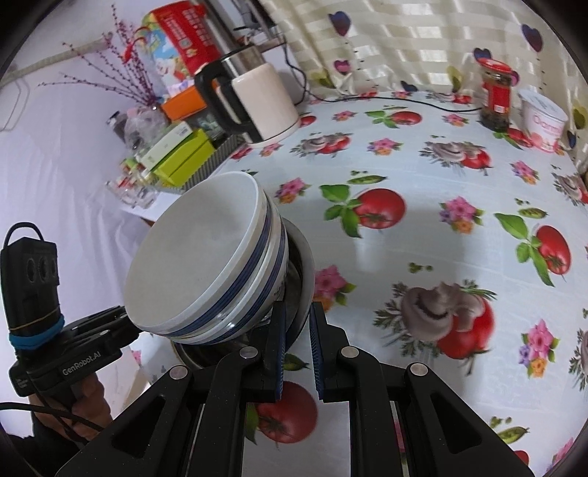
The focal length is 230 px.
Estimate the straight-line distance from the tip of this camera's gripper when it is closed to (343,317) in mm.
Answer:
97

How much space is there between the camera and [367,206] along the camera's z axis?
26.9 centimetres

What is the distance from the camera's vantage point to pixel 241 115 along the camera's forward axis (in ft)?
1.352

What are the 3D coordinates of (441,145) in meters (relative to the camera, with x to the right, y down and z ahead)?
(0.235, -0.166, 0.275)

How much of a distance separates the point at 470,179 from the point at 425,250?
138 millimetres

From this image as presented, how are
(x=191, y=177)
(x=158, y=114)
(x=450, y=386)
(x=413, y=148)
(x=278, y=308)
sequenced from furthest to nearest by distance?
(x=158, y=114)
(x=191, y=177)
(x=413, y=148)
(x=450, y=386)
(x=278, y=308)

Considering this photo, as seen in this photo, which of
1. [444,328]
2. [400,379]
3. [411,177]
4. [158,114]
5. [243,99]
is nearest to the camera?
[400,379]

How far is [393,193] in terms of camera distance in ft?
0.862

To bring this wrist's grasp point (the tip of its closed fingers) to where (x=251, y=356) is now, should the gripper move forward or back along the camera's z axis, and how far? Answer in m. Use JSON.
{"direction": "back", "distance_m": 0.054}

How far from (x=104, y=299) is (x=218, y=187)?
1222 millimetres

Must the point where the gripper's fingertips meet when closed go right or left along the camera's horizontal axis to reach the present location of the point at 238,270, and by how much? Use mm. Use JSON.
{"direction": "left", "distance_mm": 24}

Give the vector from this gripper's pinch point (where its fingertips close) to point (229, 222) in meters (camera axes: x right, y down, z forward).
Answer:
(-0.045, -0.055, 0.022)

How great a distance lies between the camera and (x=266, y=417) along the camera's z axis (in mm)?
178

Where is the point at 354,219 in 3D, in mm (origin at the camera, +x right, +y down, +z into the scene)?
(74, -36, 265)

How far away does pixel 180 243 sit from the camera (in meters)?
0.154

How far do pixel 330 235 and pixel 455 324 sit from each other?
0.564ft

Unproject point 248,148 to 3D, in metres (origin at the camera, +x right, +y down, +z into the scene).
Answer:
(-0.111, -0.251, 0.511)

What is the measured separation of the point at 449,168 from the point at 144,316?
1.205 feet

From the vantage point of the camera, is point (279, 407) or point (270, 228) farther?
point (279, 407)

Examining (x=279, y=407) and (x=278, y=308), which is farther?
(x=279, y=407)

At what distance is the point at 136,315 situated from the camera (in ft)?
0.353

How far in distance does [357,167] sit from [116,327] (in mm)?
347

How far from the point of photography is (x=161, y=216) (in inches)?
5.84

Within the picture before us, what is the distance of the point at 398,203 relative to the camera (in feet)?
0.824

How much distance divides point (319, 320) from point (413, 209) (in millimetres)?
209

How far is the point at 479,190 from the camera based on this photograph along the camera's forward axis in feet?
0.685

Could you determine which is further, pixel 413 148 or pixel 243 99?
pixel 243 99
